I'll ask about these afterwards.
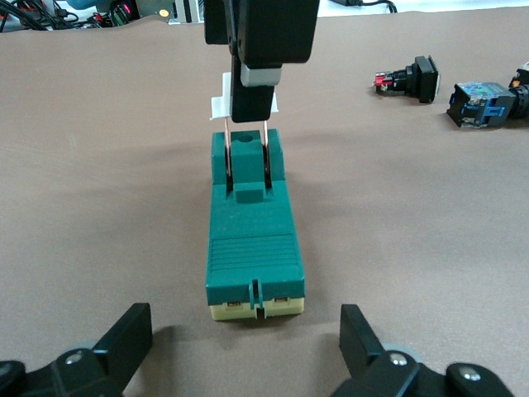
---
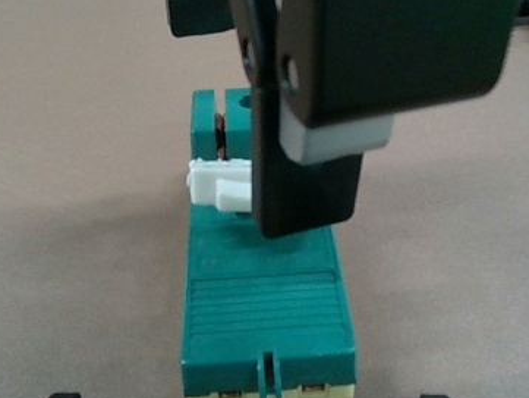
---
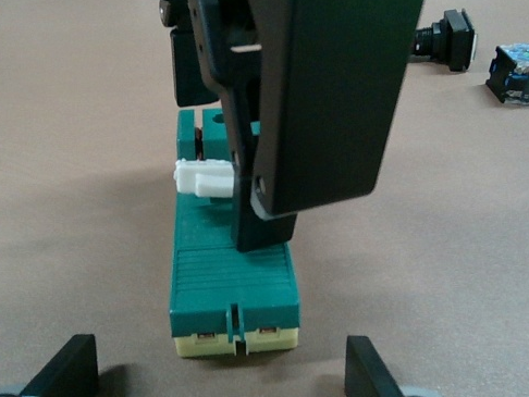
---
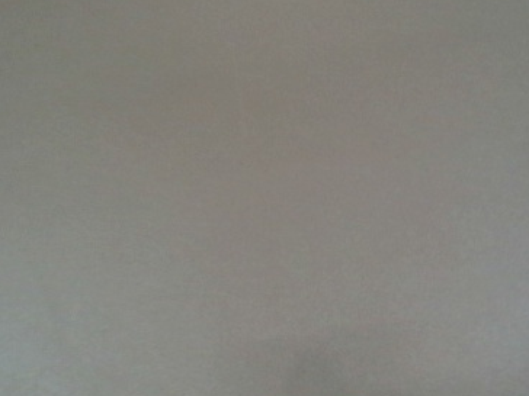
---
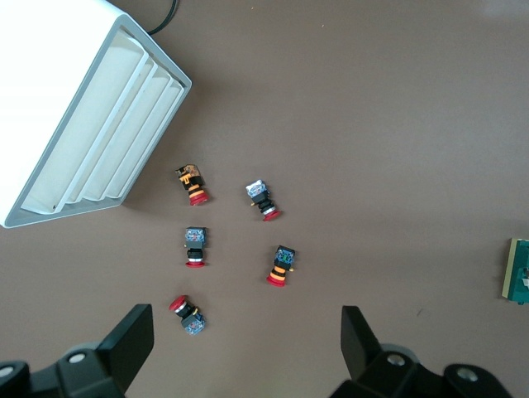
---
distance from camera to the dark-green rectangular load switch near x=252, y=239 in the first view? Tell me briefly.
Depth: 15.4 centimetres.
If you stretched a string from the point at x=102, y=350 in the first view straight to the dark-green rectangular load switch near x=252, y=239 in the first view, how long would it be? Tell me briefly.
The distance is about 7.5 centimetres.
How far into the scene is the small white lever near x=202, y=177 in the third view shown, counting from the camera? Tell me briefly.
Estimated at 15.1 centimetres.
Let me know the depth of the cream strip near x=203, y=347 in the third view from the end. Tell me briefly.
14.7 centimetres or so.
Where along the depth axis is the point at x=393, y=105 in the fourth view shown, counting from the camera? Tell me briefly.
Depth: 34.4 centimetres.
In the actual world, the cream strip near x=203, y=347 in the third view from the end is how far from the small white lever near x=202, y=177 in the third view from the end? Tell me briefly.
6.0 centimetres
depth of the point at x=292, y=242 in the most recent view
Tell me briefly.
Depth: 65.3 centimetres.
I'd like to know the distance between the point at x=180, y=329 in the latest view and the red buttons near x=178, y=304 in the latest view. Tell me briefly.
They're about 6.8 centimetres apart.
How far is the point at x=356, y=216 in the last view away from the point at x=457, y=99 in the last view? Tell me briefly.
Looks like 29.8 centimetres.
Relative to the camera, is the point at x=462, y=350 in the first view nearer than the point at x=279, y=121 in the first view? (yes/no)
yes
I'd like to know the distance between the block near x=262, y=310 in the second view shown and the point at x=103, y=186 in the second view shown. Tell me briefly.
Somewhere around 12.0 centimetres.
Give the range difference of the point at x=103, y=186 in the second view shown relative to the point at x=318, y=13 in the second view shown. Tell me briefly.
It's 16.2 centimetres deeper.
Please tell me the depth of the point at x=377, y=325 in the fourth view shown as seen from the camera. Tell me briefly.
The point at x=377, y=325 in the fourth view shown sits about 29.1 centimetres away.
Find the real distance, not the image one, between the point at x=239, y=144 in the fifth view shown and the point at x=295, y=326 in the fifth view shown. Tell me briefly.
roughly 39.1 centimetres
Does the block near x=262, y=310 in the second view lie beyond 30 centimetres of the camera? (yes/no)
no
